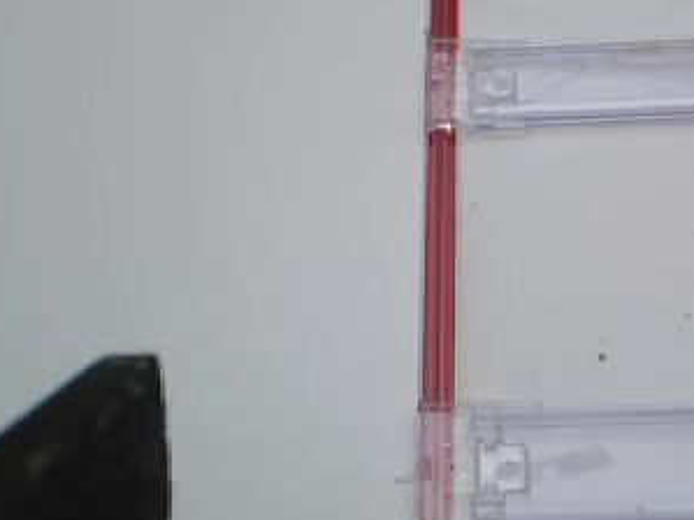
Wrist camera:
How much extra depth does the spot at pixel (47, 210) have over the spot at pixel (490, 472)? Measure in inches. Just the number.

2.8

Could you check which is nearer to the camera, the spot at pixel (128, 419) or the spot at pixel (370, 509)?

spot at pixel (128, 419)

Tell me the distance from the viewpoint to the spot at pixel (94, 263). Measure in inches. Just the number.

15.4

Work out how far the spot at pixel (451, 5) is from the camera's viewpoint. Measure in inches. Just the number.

16.5

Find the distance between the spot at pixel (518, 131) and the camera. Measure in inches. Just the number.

15.3

